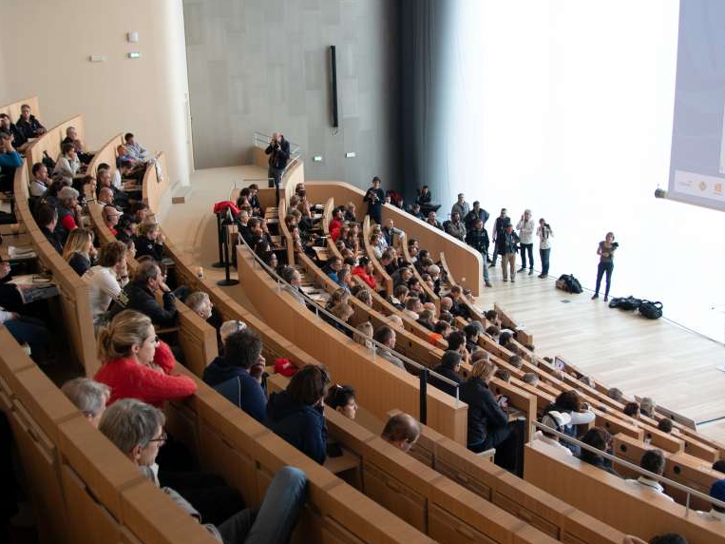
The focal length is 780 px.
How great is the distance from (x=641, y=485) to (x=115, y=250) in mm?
3313

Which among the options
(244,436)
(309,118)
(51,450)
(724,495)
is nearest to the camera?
(51,450)

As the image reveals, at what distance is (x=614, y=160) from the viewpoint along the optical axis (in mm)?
13823

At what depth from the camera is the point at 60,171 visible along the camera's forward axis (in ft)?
27.8

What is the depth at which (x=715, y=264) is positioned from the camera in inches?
476

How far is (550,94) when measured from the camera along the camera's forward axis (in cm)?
1542

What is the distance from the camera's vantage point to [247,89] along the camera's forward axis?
56.7ft

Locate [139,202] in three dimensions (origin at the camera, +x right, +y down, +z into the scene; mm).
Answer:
(-2630, -823, 9216)

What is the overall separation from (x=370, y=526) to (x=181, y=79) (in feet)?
48.1

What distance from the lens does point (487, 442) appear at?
5.20 meters

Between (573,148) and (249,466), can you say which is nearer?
(249,466)

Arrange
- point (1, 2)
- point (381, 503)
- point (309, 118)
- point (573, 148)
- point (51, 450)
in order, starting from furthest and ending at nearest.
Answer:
point (309, 118), point (573, 148), point (1, 2), point (381, 503), point (51, 450)

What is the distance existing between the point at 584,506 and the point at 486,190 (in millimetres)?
13640

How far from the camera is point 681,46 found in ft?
29.7

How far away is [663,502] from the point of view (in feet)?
12.9

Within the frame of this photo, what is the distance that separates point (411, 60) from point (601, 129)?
6.03 meters

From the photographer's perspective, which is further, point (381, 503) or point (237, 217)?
point (237, 217)

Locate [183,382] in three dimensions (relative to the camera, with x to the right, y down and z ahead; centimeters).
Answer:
(-71, 44, 311)

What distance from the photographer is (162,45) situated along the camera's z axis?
13.7 metres

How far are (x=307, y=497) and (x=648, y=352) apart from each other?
9.80 m

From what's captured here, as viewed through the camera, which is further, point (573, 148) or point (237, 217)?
point (573, 148)

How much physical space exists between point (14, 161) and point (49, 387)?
595cm

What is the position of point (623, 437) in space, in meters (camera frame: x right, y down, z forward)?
(1.93, 1.21, 5.76)
